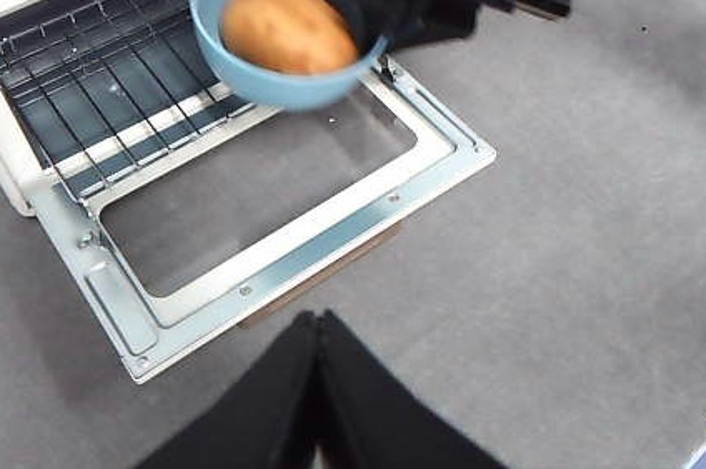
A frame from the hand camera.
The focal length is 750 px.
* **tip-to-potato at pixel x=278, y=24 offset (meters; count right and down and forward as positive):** (-0.024, 0.000, 0.368)
